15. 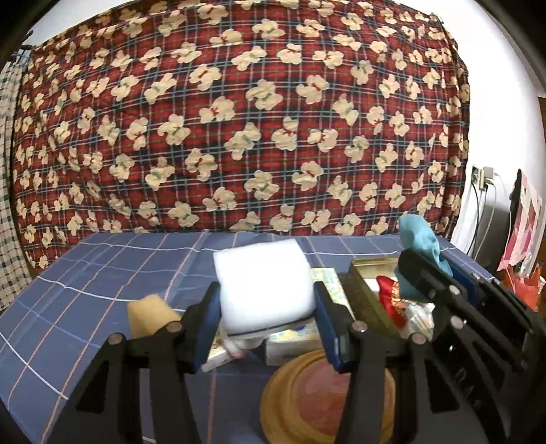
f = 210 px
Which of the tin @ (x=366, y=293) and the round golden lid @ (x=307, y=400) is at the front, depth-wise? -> the round golden lid
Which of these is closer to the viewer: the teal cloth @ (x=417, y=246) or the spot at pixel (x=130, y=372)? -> the spot at pixel (x=130, y=372)
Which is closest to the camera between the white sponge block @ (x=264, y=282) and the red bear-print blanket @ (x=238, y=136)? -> the white sponge block
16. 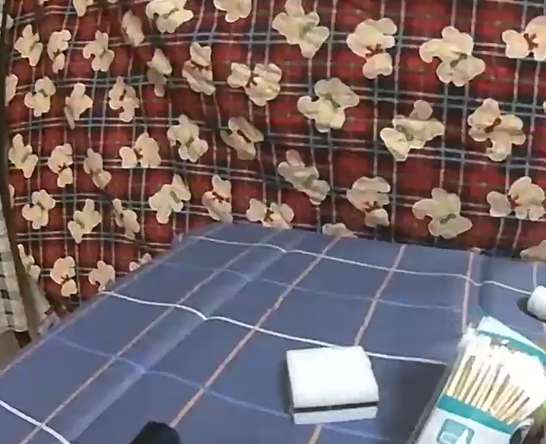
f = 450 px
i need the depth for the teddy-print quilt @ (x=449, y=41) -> 47 centimeters
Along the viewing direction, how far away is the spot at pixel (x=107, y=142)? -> 73 centimeters
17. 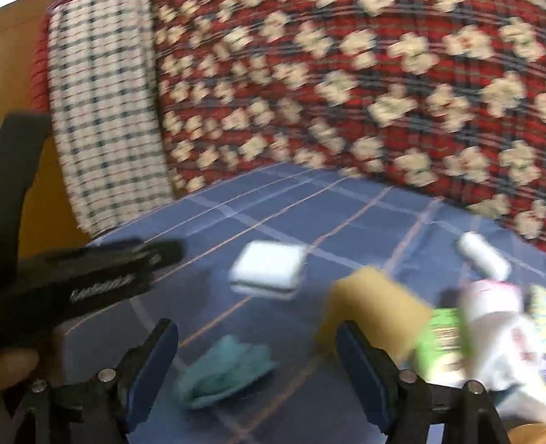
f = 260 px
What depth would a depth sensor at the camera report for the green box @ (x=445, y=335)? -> 14 centimeters
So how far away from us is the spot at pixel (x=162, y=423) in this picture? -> 12 centimeters
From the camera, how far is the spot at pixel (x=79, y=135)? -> 67 centimeters
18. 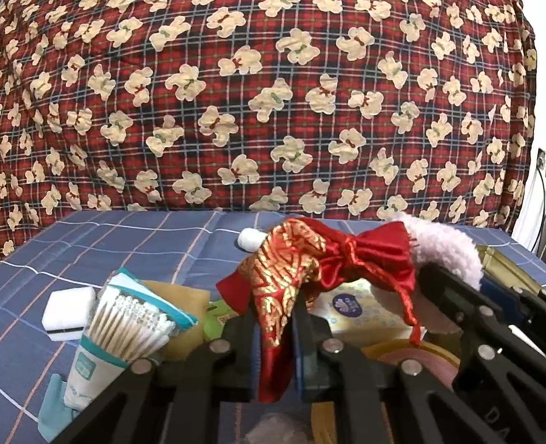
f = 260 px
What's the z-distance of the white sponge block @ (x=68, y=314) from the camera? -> 17 centimeters
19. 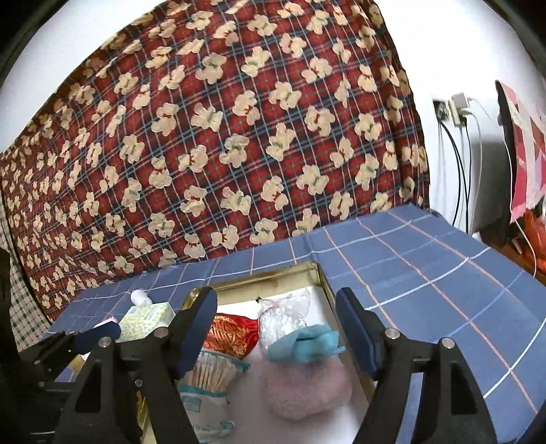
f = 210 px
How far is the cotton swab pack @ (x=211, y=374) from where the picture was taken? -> 15 centimeters
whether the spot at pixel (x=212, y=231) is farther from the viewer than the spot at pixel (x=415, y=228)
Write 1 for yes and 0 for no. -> 1
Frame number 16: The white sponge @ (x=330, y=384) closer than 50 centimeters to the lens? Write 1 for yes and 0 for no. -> 1
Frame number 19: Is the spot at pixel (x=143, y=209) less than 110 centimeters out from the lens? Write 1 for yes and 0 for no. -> 1
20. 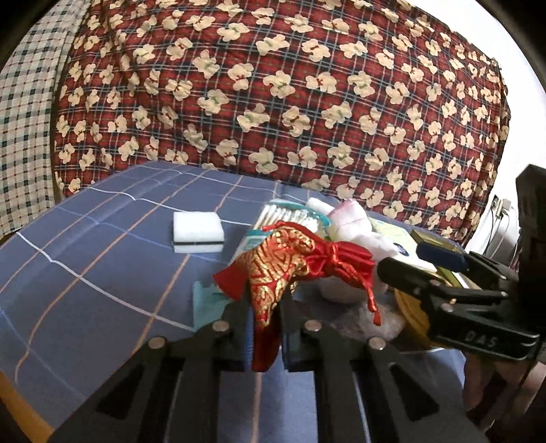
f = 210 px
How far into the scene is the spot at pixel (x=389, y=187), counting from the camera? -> 54 centimeters
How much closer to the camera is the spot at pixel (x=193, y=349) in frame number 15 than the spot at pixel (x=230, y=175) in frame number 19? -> 39 centimeters
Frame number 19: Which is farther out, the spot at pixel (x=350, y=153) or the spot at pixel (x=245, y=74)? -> the spot at pixel (x=350, y=153)
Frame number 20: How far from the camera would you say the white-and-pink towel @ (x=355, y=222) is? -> 24 centimeters
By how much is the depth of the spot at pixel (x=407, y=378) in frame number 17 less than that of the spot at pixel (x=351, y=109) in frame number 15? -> 34 centimeters
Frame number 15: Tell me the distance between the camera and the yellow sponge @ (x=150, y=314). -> 18 centimeters
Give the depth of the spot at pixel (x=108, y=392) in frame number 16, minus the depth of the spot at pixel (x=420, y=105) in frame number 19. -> -11 centimeters
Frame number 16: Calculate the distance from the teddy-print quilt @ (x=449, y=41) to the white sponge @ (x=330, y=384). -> 42 centimeters
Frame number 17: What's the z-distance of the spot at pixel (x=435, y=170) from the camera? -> 38 centimeters
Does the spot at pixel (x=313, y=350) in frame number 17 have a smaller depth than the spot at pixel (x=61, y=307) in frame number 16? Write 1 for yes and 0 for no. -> 1
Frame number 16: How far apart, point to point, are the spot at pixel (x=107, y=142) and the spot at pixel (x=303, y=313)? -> 51 centimeters
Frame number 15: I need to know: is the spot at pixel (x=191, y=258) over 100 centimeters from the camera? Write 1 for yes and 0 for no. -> 0
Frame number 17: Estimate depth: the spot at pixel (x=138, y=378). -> 6 centimeters
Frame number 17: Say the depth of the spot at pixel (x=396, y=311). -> 13 centimeters
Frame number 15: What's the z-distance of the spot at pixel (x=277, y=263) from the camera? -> 12 centimeters
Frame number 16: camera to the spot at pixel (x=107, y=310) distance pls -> 42 centimeters
